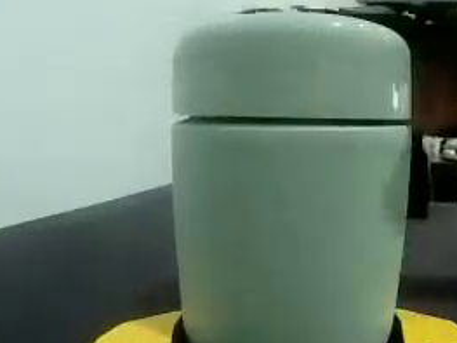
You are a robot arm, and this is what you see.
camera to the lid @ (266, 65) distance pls About 6.6 cm.
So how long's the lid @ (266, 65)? About 5.1 cm.
